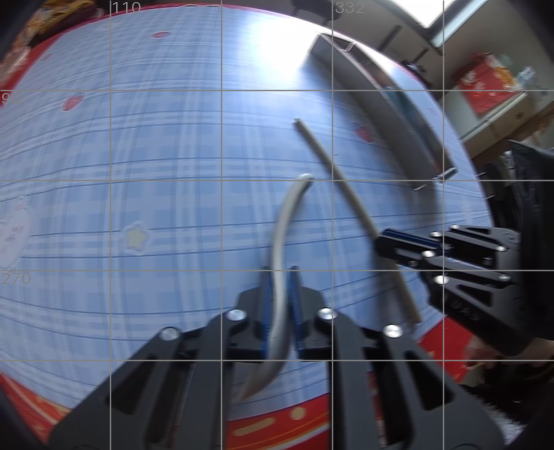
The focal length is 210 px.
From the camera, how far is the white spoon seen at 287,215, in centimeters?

13.7 cm.

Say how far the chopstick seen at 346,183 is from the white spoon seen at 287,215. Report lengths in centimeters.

7.3 cm.

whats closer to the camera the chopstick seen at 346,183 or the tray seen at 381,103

The chopstick.

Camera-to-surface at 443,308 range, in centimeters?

9.0 cm.

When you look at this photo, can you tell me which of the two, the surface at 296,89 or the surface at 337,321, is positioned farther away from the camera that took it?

The surface at 296,89.

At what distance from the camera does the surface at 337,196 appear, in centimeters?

17.2 cm.

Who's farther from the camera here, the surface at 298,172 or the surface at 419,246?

The surface at 298,172.

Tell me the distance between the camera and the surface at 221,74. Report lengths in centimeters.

17.9 cm.

